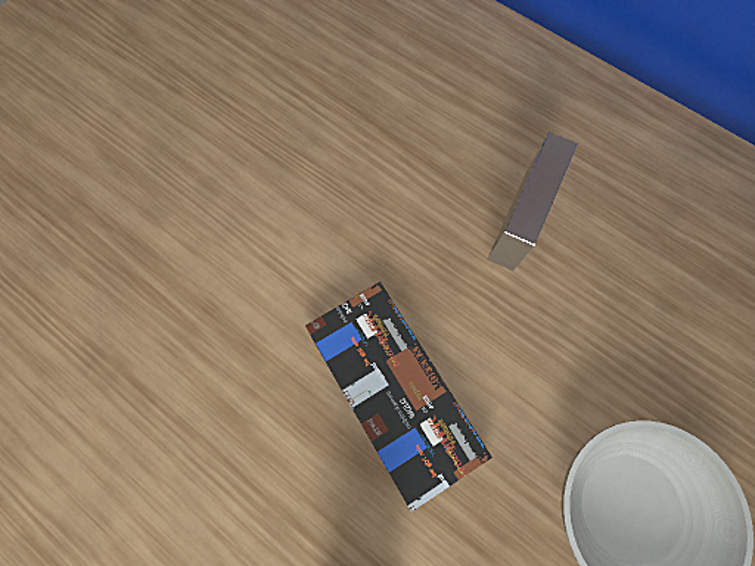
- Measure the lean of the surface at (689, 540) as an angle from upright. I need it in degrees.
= 48
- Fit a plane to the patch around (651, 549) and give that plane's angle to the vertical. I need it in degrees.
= 90
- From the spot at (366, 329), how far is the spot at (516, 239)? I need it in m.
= 0.162
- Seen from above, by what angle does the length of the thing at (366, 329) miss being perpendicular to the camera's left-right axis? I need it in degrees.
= 28
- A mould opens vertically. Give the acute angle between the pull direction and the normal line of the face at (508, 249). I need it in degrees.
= 90
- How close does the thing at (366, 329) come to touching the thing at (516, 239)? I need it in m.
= 0.112
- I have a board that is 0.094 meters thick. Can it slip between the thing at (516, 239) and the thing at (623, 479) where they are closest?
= Yes
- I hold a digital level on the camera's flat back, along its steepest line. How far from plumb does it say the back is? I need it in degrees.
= 73
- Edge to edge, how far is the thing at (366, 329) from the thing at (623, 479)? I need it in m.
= 0.060
